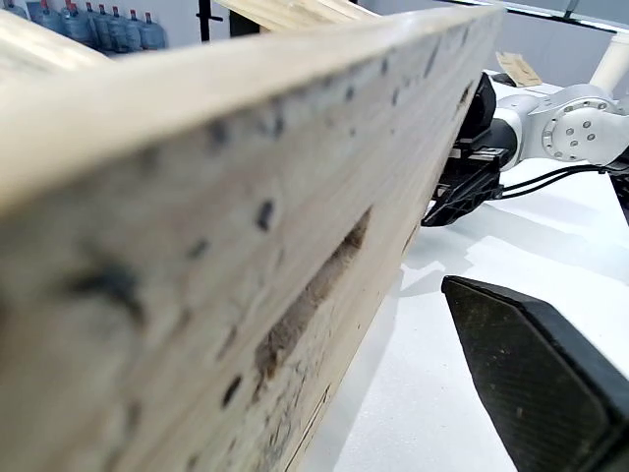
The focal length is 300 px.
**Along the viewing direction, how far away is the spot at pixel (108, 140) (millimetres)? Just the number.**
27

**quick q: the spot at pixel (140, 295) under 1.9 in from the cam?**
Yep

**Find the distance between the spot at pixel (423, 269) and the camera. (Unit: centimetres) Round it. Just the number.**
26

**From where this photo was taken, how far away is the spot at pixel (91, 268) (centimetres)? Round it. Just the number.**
3

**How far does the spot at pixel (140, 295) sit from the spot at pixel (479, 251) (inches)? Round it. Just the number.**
13

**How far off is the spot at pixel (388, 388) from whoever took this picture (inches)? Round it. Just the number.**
7

